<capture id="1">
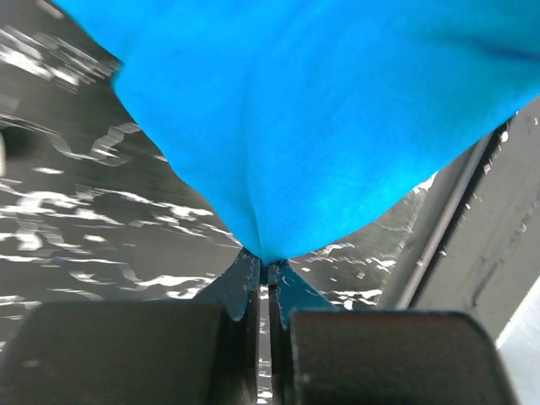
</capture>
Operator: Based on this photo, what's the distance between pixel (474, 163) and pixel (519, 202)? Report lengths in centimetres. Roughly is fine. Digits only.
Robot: 6
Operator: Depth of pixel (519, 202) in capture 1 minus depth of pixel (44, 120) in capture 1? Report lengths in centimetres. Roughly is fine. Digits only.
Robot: 7
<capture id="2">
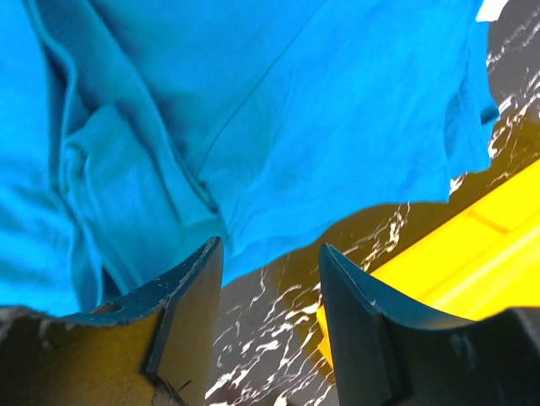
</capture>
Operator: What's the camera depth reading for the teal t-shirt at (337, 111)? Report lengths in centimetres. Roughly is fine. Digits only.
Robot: 19
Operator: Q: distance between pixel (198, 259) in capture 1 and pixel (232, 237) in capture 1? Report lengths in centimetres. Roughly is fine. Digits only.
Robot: 3
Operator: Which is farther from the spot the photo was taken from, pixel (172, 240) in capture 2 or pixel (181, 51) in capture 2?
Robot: pixel (172, 240) in capture 2
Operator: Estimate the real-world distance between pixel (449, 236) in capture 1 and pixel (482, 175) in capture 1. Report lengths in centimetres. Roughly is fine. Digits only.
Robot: 6
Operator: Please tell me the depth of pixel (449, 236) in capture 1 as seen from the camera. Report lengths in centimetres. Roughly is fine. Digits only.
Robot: 30
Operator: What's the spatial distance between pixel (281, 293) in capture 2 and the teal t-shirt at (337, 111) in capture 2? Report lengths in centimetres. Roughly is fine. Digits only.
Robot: 15
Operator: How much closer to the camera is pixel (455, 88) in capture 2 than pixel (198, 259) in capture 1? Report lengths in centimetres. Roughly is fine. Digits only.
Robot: 6
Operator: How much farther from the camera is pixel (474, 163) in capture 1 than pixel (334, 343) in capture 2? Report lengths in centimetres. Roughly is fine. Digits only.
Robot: 17
